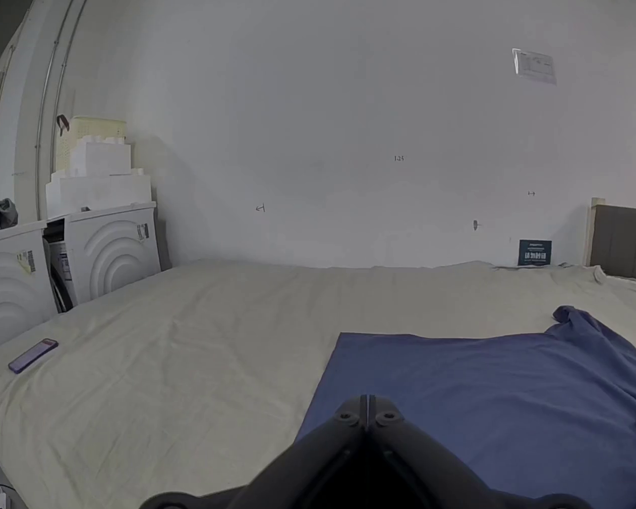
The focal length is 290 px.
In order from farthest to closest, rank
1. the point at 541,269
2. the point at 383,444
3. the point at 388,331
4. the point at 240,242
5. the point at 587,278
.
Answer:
the point at 240,242
the point at 541,269
the point at 587,278
the point at 388,331
the point at 383,444

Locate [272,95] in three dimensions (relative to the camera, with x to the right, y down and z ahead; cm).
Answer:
(-24.0, -75.1, 122.5)

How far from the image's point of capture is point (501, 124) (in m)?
0.989

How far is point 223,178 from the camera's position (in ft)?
4.489

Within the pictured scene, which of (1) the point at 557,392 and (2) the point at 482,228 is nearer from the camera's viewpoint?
(1) the point at 557,392

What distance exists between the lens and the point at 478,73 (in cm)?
96.8

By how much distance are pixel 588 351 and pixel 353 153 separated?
110.4 cm

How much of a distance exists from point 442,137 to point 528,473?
1196mm

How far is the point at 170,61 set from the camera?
1326 millimetres

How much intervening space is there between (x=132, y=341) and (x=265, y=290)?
17.23 inches

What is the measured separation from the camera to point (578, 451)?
188mm

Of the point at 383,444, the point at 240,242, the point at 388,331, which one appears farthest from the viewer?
the point at 240,242

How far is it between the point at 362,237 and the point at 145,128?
1452mm

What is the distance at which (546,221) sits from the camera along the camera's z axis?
1.006 meters

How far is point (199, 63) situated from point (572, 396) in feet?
6.328

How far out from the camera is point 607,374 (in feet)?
0.912

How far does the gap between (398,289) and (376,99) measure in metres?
0.829

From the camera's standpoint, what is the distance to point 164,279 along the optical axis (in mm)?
1094

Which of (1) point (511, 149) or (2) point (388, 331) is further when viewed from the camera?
(1) point (511, 149)

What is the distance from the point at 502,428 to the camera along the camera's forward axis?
0.891 feet

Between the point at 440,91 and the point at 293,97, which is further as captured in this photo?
the point at 293,97

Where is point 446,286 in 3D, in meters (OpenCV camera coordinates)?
(0.404, 0.101, 0.839)

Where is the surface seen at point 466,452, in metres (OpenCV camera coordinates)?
(0.169, 0.238, 0.254)
